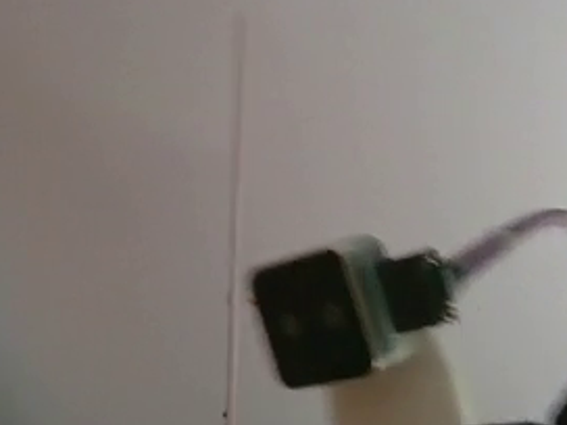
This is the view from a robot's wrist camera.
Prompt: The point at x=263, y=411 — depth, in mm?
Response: 697 millimetres

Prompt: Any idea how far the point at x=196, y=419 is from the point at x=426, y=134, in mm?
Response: 316 millimetres

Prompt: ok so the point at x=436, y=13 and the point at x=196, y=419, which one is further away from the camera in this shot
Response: The point at x=196, y=419

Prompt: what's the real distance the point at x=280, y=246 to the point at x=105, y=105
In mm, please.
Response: 182 millimetres

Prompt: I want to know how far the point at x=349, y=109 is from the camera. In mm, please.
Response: 640 millimetres

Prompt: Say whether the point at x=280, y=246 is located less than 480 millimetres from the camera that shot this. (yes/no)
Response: No

